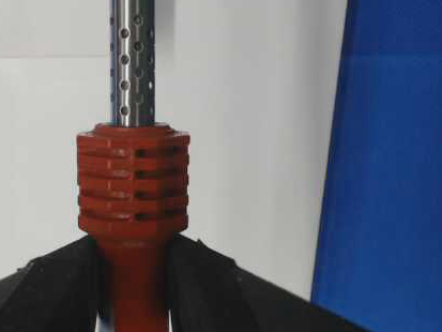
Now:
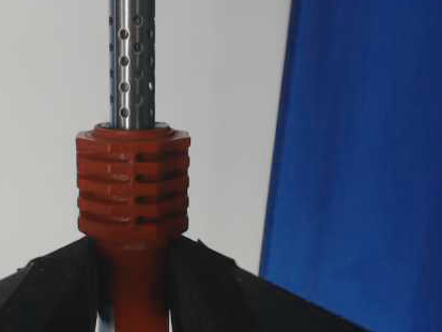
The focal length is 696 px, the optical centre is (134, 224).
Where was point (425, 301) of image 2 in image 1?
out of view
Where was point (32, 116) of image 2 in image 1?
hidden
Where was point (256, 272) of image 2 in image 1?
out of view
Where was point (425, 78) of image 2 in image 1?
out of view
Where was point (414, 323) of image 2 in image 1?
out of view
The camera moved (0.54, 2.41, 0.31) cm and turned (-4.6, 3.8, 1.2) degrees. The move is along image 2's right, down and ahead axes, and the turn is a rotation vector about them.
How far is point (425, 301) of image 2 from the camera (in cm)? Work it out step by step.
Same point in image 1: out of view, so can't triangulate
Depth by eye ~ 40.3 cm
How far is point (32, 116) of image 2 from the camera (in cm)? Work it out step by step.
Same point in image 1: hidden, so can't triangulate
Depth by eye ~ 29.4 cm
